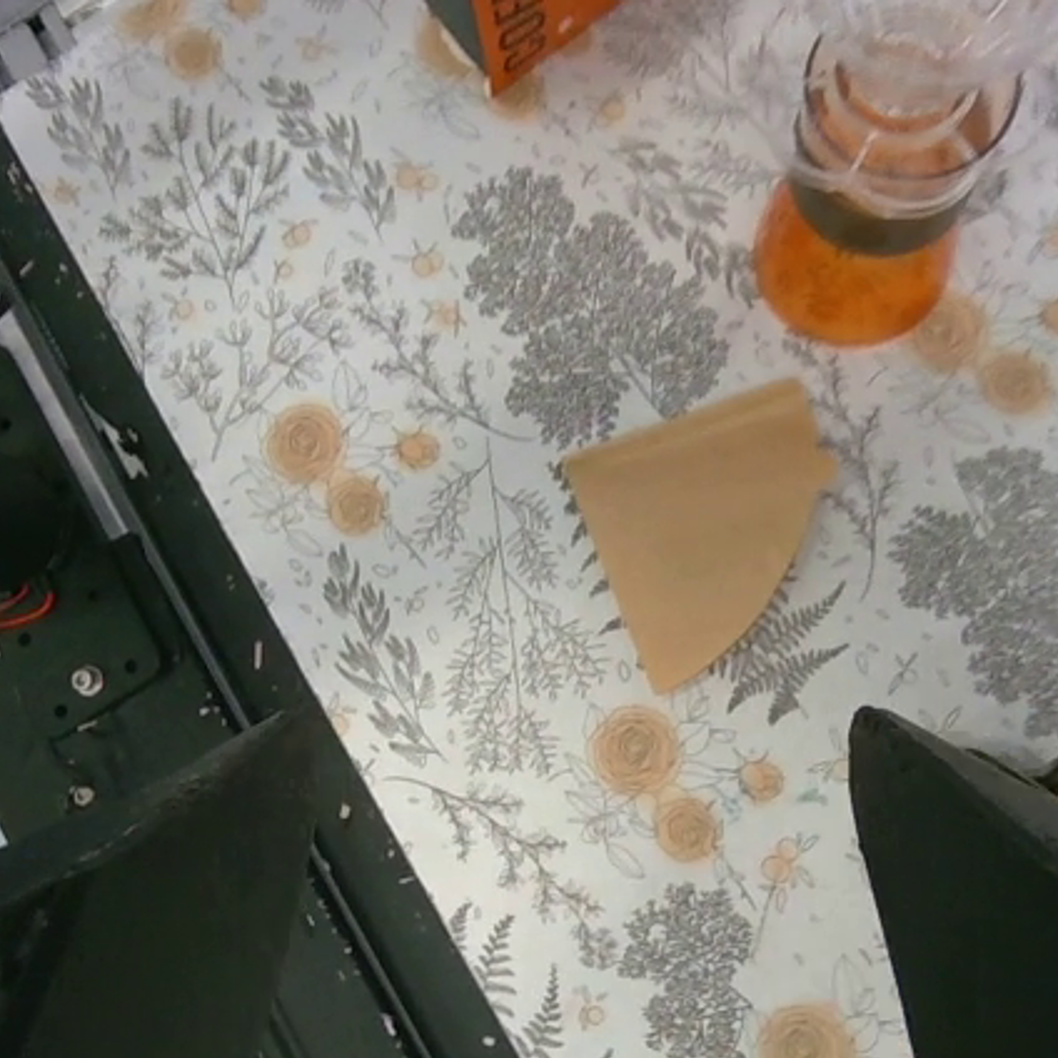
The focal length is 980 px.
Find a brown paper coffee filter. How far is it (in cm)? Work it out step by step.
Pixel: (697, 500)
Edge pixels: (607, 578), (822, 492)
Apparent size = sqrt((822 - 607)^2 + (578 - 492)^2) = 232 px
Actual size: about 10.4 cm
Distance = focal length * actual size / apparent size = 980 * 10.4 / 232 = 43.9 cm
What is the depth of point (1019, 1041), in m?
0.091
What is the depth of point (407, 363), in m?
0.472
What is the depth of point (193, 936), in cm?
10.3
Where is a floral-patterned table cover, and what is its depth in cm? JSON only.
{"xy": [388, 288], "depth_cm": 47.7}
